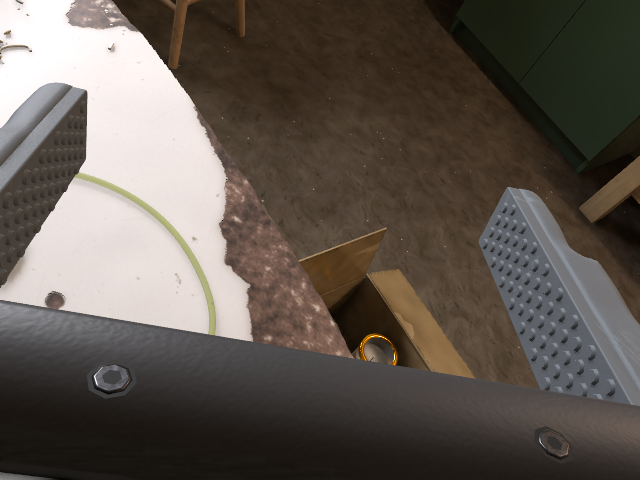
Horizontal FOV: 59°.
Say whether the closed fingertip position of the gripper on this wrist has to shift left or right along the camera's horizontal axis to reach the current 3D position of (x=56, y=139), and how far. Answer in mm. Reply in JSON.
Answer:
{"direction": "left", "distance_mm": 51}

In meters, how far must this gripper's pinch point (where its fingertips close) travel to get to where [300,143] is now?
1.54

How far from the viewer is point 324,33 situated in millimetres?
2030

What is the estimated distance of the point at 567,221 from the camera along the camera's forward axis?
1909 millimetres

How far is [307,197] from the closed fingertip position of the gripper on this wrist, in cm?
141.5

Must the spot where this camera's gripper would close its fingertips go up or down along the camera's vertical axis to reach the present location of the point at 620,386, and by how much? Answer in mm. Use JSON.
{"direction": "down", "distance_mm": 44}

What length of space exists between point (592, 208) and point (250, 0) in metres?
1.39

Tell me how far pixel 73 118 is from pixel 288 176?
146.3cm

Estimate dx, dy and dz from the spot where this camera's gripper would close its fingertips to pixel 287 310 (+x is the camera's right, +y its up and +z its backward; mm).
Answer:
(-24, -81, -349)

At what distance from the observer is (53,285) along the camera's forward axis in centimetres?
43.9

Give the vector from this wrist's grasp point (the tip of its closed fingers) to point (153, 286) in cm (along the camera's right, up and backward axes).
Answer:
(-13.3, -5.7, -31.6)

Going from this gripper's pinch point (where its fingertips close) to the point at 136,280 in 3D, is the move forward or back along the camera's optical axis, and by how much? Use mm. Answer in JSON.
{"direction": "forward", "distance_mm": 314}

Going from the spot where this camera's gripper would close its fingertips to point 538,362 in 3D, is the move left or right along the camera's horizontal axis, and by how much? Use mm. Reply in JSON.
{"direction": "right", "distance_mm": 53}

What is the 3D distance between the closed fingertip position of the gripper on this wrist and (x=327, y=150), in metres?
1.56

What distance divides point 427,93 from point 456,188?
1.445ft

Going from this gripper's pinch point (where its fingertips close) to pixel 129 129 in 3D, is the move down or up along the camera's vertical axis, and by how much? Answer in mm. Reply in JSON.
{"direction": "up", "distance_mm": 90}

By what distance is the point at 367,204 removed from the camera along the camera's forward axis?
5.340 feet

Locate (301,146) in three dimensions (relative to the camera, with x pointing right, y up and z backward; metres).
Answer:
(-0.055, 0.277, -1.667)

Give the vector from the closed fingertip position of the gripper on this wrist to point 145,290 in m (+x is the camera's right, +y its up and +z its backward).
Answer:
(-0.138, -0.060, -0.311)

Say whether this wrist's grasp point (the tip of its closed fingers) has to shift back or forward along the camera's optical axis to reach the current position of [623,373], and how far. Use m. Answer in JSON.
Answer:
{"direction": "back", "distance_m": 0.050}
